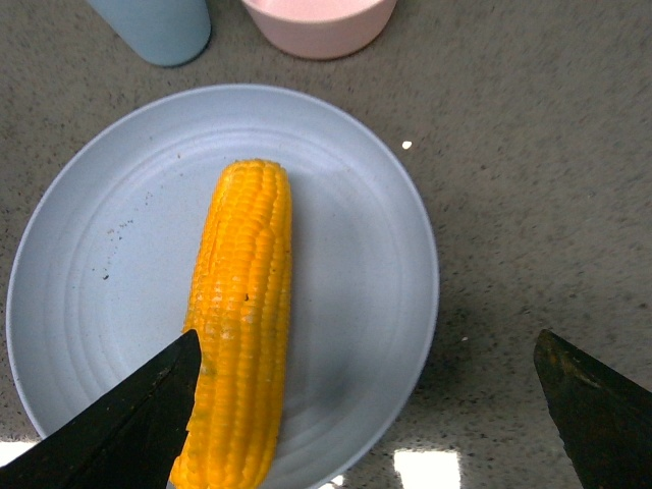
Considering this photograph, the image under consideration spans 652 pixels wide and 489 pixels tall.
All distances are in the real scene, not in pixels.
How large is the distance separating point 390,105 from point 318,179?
0.238ft

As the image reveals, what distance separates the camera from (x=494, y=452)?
0.660 ft

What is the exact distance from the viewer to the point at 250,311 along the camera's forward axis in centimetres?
17.7

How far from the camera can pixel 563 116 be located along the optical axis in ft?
0.821

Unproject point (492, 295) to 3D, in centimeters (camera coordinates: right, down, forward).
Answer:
(9.1, 2.6, 22.2)

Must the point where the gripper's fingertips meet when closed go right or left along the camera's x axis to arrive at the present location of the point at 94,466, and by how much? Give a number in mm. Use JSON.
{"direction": "left", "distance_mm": 42}

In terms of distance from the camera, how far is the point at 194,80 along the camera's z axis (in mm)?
278

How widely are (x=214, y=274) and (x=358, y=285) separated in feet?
0.258

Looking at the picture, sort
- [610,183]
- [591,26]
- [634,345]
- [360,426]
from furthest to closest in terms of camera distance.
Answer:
[591,26] → [610,183] → [634,345] → [360,426]

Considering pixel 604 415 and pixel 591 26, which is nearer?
pixel 604 415

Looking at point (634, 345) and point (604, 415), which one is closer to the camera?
point (604, 415)

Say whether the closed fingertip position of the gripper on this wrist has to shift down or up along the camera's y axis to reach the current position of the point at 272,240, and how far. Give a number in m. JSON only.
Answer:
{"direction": "up", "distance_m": 0.026}

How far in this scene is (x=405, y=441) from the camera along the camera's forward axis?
0.206m

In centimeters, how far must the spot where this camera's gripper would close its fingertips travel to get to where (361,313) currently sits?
11.8

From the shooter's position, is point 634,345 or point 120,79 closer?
point 634,345

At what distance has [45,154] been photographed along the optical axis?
270 millimetres

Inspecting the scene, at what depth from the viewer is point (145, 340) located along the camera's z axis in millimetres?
221

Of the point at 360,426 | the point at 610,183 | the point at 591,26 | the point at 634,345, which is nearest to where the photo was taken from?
the point at 360,426

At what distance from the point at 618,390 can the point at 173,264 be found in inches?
8.36

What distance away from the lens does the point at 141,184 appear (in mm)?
245

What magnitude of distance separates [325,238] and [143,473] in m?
0.166

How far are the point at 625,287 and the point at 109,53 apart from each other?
36.5 centimetres

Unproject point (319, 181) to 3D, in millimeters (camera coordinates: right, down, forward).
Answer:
(-4, -40, 239)

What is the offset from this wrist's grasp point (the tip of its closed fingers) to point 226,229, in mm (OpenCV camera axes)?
(-54, -32, 88)

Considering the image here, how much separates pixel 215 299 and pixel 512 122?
0.679ft

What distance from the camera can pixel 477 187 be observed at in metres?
0.241

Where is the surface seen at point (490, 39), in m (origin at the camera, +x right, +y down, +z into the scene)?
(0.110, -0.141, 0.270)
